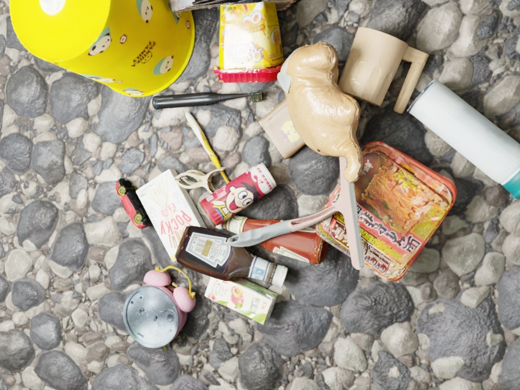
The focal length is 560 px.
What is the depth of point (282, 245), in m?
0.955
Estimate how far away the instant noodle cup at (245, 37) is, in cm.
93.7
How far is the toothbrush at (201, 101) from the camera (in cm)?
102.6
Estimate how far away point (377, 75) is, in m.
0.864
